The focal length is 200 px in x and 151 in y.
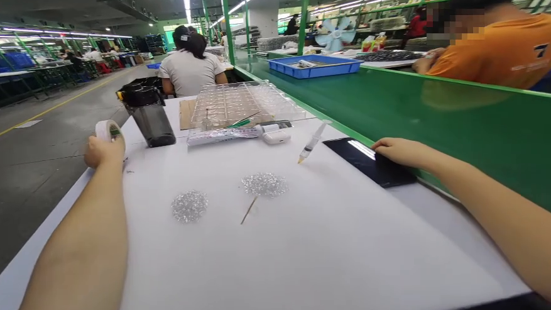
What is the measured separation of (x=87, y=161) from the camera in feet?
1.038

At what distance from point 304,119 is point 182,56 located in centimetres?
109.3

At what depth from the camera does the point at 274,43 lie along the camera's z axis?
2.490 metres

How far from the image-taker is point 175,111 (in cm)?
65.0

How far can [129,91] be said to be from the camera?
32.8 cm

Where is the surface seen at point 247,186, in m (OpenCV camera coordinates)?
(-0.046, 0.065, 0.328)

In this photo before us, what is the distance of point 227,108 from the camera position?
61.4 cm

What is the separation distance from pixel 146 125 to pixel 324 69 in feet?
3.332

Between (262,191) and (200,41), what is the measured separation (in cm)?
134.0

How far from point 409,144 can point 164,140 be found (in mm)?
495

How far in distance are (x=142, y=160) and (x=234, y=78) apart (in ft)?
5.282

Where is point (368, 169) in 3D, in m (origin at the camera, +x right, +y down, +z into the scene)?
(0.150, 0.028, 0.398)

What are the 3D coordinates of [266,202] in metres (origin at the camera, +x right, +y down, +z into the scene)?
(-0.016, 0.088, 0.304)

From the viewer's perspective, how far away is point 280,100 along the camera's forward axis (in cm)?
67.7

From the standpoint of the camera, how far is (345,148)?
1.429 ft

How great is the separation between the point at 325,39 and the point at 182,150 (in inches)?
81.79

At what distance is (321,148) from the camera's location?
0.432m

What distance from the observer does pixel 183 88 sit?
3.891 feet
